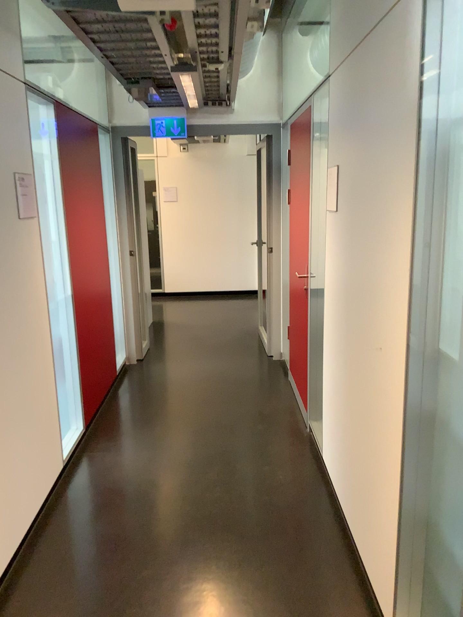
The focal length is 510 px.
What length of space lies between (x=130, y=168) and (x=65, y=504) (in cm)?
309

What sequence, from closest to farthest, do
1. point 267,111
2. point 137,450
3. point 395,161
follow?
point 395,161 → point 137,450 → point 267,111

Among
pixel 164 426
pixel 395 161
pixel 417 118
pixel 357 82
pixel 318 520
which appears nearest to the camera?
pixel 417 118

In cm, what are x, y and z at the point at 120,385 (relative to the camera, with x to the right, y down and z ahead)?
(-95, 72, 441)

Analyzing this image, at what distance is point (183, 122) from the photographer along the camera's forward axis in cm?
448

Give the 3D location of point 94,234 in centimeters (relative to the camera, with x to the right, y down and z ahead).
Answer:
(-101, -50, 378)

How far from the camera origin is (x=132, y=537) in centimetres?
243

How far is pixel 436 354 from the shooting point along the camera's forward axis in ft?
4.93

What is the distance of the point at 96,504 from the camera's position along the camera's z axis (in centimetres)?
269

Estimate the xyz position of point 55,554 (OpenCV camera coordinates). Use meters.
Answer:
(-0.80, 1.15, 2.33)

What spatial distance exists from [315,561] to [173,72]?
281 cm

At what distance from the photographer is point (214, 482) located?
2.87 metres

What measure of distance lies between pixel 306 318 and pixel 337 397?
3.10 ft

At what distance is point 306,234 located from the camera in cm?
339

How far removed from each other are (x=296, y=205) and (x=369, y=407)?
7.18ft

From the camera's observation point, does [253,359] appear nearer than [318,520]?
No

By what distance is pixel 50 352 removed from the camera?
2641mm

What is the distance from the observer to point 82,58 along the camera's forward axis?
14.1 ft

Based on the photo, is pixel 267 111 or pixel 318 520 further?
pixel 267 111

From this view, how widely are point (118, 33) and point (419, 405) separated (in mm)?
2073

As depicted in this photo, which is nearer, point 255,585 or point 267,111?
point 255,585

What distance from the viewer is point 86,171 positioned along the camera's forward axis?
367cm

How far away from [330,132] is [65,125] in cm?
172
